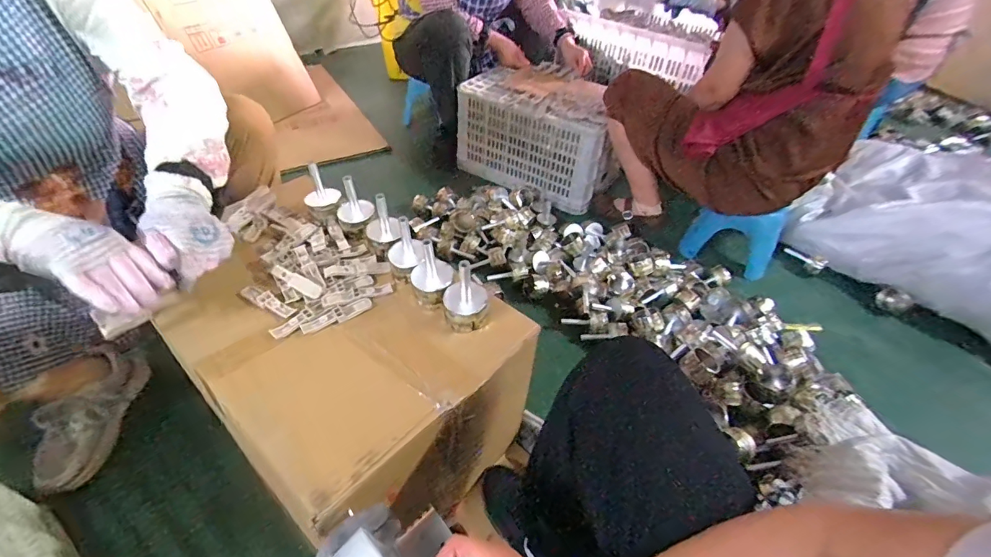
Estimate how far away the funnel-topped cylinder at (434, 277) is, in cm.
62.5
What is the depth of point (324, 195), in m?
0.72
